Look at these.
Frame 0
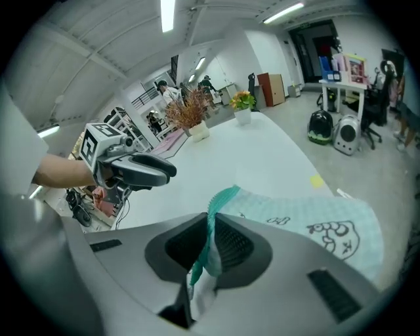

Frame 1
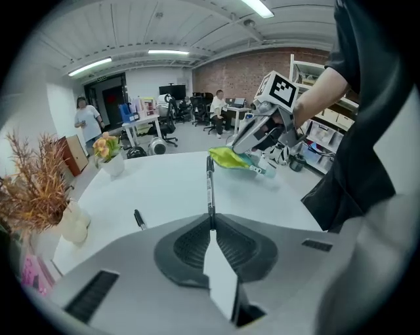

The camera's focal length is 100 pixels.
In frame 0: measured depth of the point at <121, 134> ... 167 millimetres
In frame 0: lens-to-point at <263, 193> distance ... 162 millimetres
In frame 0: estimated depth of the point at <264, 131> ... 308 millimetres
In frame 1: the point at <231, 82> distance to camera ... 2589 millimetres
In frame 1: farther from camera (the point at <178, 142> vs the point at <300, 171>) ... the point at <178, 142>
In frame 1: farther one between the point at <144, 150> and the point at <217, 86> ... the point at <217, 86>
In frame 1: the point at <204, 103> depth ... 2890 millimetres
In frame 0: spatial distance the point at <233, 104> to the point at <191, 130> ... 236 millimetres
